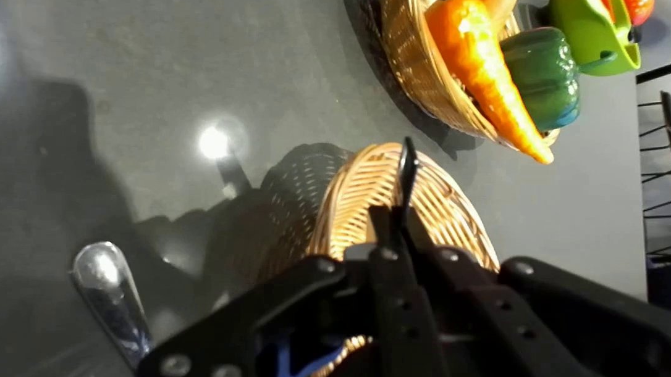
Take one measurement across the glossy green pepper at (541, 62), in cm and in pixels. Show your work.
Physical size ≈ 8.2 cm
Edges: (526, 30), (570, 123)
Size in the image = √((570 - 526)² + (123 - 30)²) = 103 px
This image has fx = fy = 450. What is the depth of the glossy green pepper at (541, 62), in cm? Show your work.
Depth = focal length · physical size / size in the image = 450 · 8.2 / 103 = 35.8 cm
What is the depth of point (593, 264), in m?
0.607
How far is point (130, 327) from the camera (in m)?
0.186
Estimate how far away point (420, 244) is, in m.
0.138
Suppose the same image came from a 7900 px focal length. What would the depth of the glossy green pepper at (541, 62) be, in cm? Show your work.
Depth = focal length · physical size / size in the image = 7900 · 8.2 / 103 = 628.9 cm
